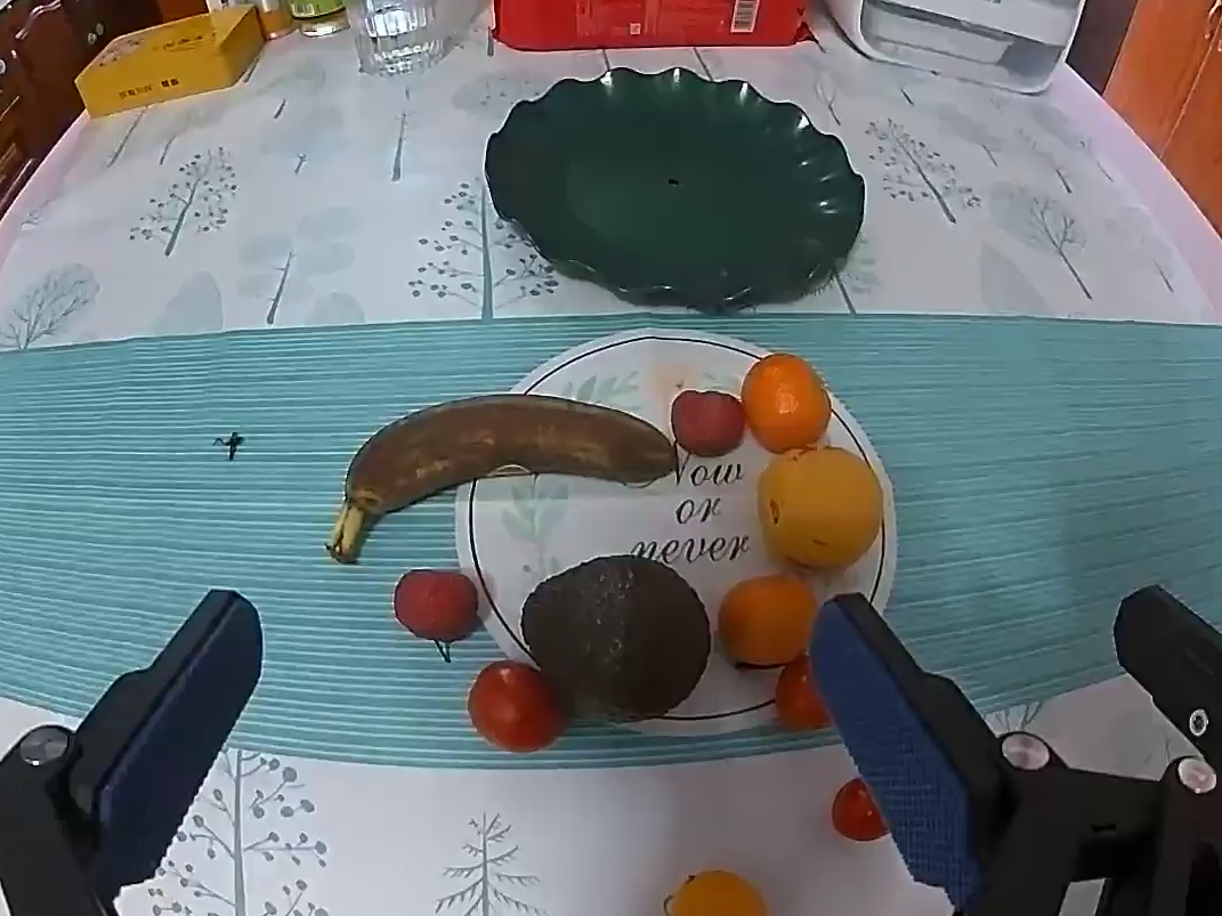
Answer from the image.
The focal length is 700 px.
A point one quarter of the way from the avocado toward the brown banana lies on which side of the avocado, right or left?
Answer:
Left
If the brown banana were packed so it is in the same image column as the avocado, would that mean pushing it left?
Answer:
No
